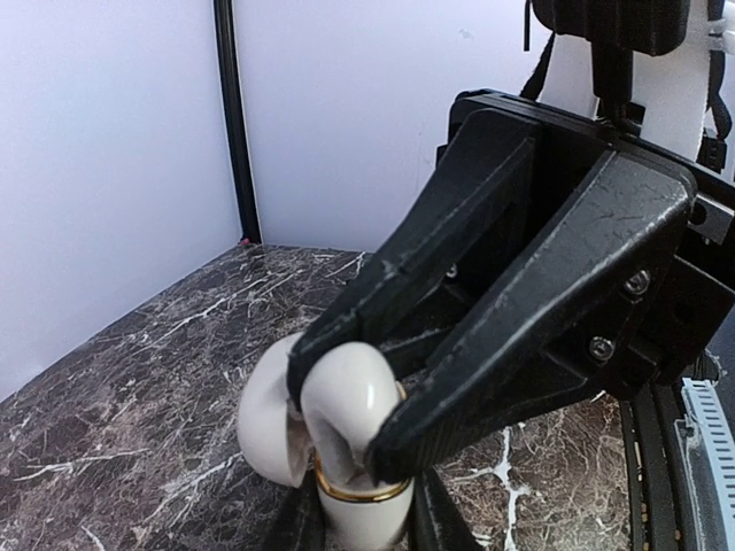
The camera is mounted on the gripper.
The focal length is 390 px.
Please report the distance between the lens and the surface at (509, 527).
233 millimetres
How far is the surface at (163, 510) located from the surface at (605, 307)?
341 millimetres
Work out how far the surface at (605, 307) is from the camera's viewpoint.
77 millimetres
Checking: how far is the surface at (509, 527) from the surface at (311, 242)?
726 millimetres
Compare the depth of the surface at (253, 335) and the surface at (368, 203); which is closer to the camera?
the surface at (253, 335)
what is distance of the surface at (163, 510) to the camera
261 millimetres
